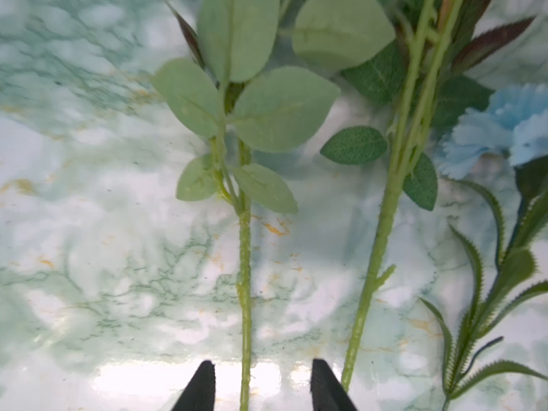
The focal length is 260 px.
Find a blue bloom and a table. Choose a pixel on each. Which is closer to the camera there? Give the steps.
Blue bloom: at (537, 129), depth ≈ 10.2 cm
Table: at (47, 239), depth ≈ 15.2 cm
Depths: 10.2 < 15.2
Closer: blue bloom
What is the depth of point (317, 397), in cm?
8.4
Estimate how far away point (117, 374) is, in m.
0.16
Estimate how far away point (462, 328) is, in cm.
14.8
